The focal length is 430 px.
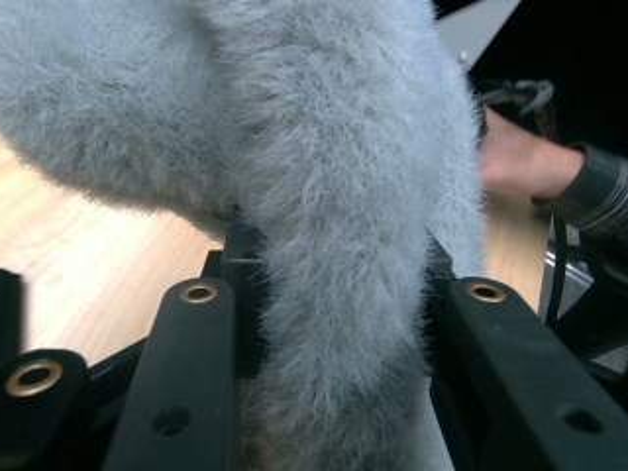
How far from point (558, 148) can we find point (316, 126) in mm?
354

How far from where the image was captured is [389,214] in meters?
0.078

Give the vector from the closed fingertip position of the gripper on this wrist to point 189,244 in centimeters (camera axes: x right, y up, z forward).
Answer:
(-9.4, -0.4, 19.0)

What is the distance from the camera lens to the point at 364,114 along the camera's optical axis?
0.253 ft

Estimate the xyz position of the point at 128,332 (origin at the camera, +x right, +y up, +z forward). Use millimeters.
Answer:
(-116, -61, 259)

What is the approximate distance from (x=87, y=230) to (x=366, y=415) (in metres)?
0.265

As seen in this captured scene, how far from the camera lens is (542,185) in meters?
0.368

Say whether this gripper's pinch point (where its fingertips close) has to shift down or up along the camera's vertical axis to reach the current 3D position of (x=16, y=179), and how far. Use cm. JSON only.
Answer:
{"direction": "up", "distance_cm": 4.1}

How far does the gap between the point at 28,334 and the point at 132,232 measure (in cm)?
9.0

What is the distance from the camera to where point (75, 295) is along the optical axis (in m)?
0.259

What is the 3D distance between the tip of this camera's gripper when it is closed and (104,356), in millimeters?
200

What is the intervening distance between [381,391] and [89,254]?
0.837 ft

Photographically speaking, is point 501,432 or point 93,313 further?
point 93,313

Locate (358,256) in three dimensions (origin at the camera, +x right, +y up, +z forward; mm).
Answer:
(8, -4, 77)

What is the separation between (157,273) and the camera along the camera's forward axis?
0.284 meters

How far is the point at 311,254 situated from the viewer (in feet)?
0.254

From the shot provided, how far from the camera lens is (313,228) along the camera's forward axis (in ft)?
0.254

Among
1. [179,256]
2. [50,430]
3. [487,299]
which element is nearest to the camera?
[50,430]

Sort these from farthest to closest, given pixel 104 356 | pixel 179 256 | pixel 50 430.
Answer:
pixel 179 256, pixel 104 356, pixel 50 430

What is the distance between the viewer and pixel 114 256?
0.918 feet

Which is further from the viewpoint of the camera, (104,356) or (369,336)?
(104,356)

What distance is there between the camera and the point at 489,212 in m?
0.426

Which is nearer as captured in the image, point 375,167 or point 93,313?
point 375,167

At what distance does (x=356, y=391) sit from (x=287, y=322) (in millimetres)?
17

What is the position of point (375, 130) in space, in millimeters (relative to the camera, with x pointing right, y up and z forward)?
(11, 19, 77)

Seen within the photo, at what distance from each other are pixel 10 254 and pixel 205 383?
271mm

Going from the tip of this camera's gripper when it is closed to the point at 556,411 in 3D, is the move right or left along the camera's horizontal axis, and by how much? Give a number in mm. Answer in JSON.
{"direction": "right", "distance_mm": 25}
